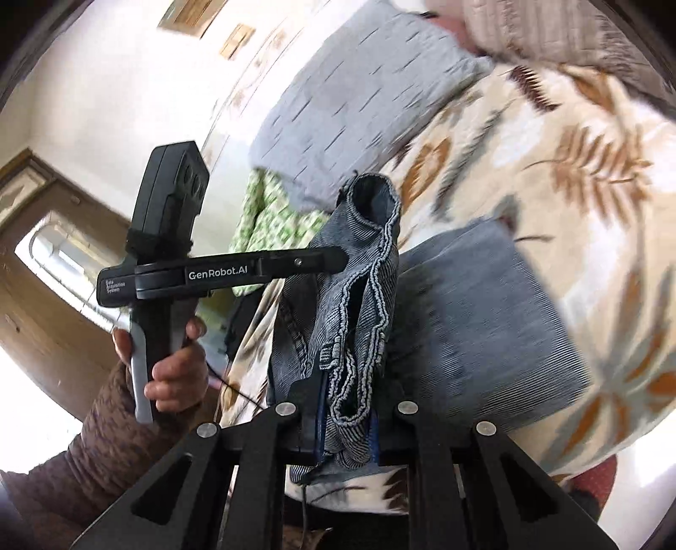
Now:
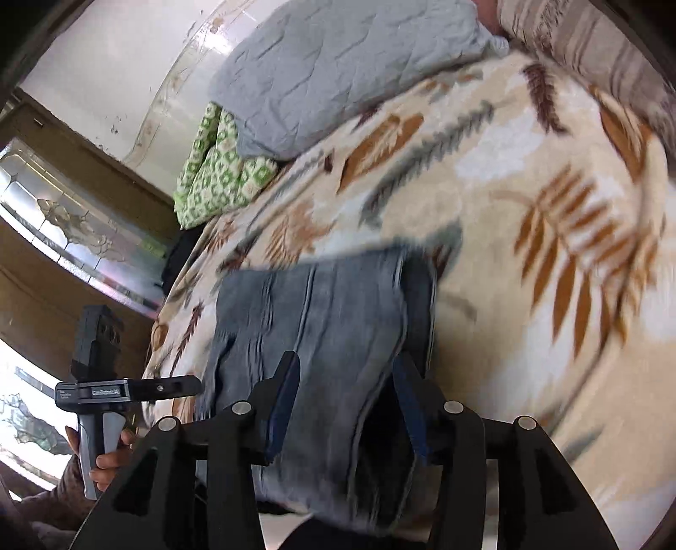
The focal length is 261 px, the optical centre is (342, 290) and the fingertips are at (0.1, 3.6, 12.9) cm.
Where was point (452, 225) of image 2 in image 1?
[507, 195]
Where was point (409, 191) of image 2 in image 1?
[464, 189]
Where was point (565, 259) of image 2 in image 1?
[590, 179]
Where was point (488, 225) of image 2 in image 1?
[532, 184]
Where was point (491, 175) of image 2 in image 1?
[520, 155]
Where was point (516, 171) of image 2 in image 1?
[536, 145]
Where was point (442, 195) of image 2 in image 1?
[492, 181]
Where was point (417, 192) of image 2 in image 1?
[471, 187]
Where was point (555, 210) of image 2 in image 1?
[570, 156]
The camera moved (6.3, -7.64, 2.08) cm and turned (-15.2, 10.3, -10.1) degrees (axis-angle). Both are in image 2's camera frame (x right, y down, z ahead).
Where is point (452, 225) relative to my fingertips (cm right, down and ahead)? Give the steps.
Same point in image 1: (507, 195)
Lens distortion: too large to triangulate
Depth ≈ 20.3 cm
Right of the camera ≈ 9.3 cm
Down from the camera ≈ -5.5 cm
From the fingertips = (right, down, depth) - fingertips = (9.3, -5.5, 20.3) - (0.1, 3.6, 12.9) = (9.2, -9.1, 7.4) cm
Is that point where the fingertips would close? no
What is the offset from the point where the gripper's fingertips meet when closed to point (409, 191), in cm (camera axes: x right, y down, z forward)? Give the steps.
Same point in image 1: (464, 189)
Lens distortion: too large to triangulate
Depth ≈ 25.9 cm
Right of the camera ≈ 7.1 cm
Down from the camera ≈ -10.5 cm
From the fingertips = (right, down, depth) - fingertips = (7.1, -10.5, 25.9) - (0.1, 3.6, 12.9) = (7.0, -14.1, 13.0) cm
Is that point where the fingertips would close? no
